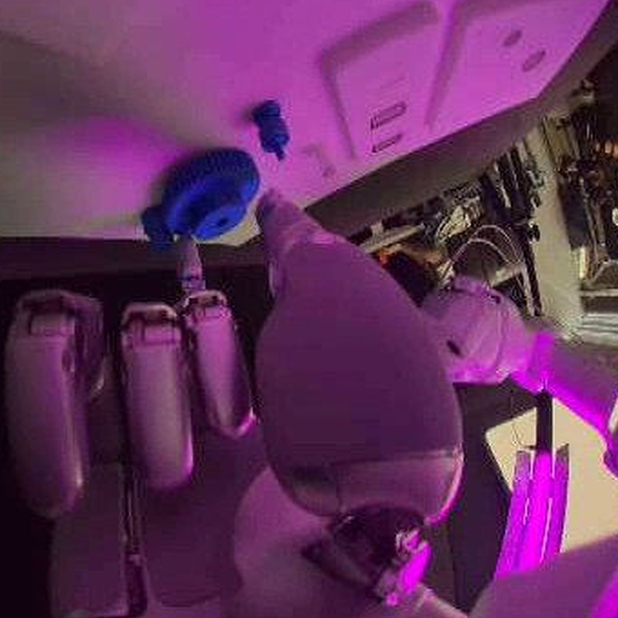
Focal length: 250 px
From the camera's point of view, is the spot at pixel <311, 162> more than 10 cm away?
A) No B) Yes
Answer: B
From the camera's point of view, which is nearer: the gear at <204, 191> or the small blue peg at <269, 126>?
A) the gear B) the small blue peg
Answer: B
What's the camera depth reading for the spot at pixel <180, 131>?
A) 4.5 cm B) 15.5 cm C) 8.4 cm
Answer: C
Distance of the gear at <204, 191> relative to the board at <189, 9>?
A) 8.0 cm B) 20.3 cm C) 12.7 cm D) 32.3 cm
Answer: A
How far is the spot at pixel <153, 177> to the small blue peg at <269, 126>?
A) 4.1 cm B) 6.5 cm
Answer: B
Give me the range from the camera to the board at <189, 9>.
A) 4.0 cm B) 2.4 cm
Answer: A
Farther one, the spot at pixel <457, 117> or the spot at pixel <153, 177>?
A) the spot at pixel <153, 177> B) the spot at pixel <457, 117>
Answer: B
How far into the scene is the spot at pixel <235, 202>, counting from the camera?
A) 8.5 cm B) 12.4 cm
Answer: B
